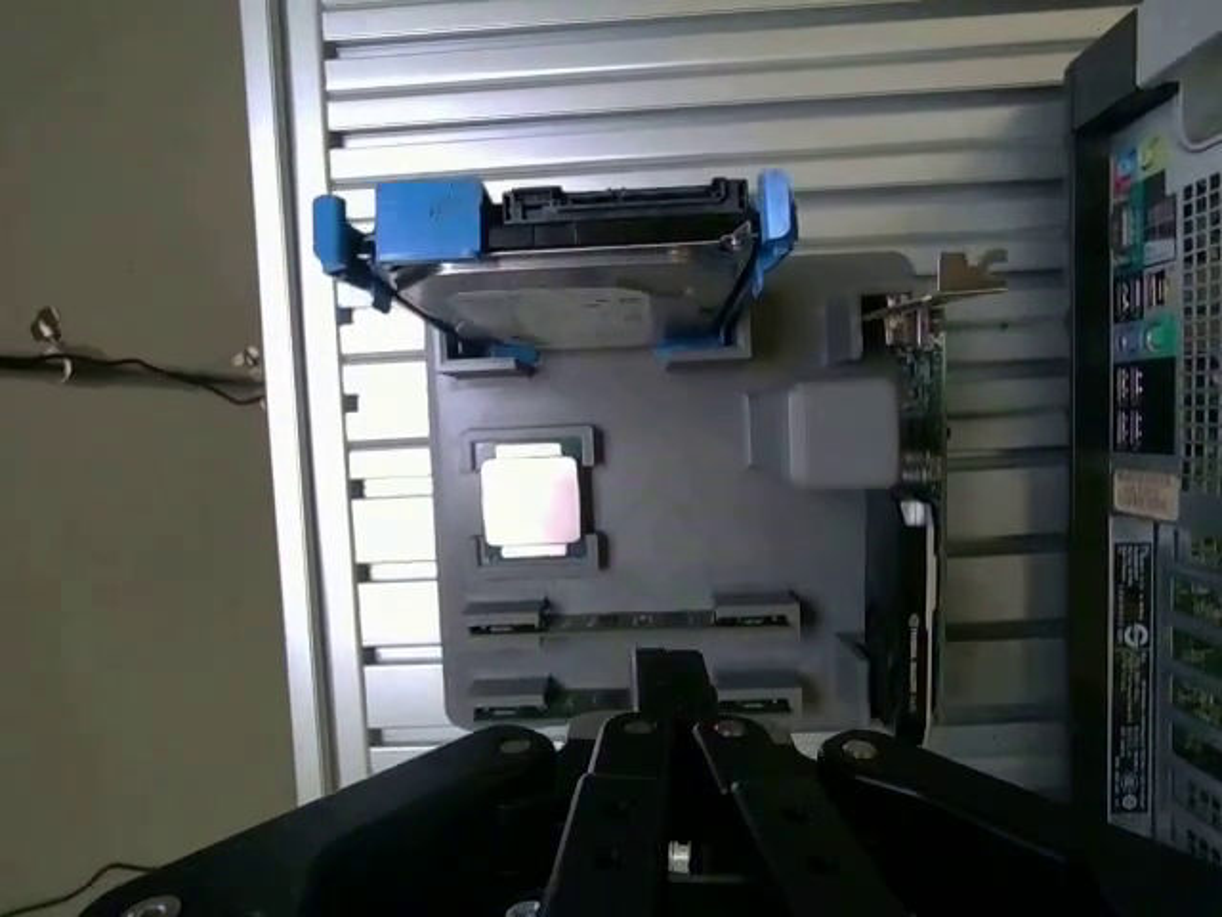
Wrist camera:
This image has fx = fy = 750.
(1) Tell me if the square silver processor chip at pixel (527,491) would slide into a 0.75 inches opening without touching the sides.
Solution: no
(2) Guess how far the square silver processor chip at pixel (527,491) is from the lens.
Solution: 32.6 centimeters, roughly.
